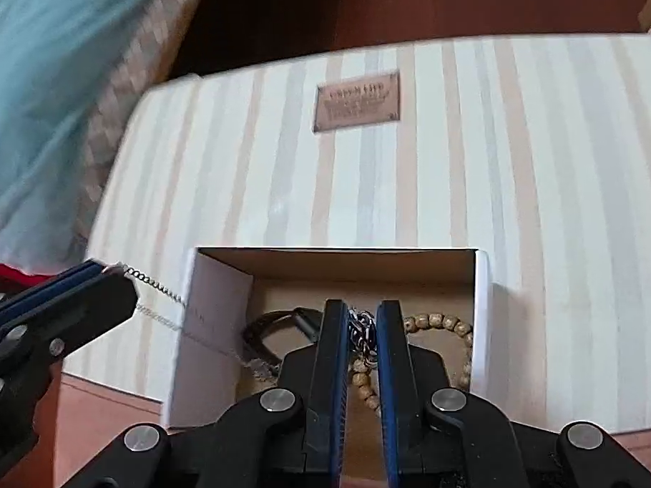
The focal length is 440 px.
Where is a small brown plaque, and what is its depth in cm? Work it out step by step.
Pixel: (370, 99)
Endpoints: (314, 108), (399, 95)
Size in the image = sqrt((399 - 314)^2 + (108 - 95)^2) = 86 px
Physical size ≈ 7.3 cm
Distance from the camera = focal length * physical size / size in the image = 440 * 7.3 / 86 = 37.3 cm
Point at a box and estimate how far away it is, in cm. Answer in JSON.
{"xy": [230, 287], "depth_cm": 29.2}
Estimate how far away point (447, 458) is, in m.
0.071
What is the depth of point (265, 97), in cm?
39.5
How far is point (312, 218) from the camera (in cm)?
32.7
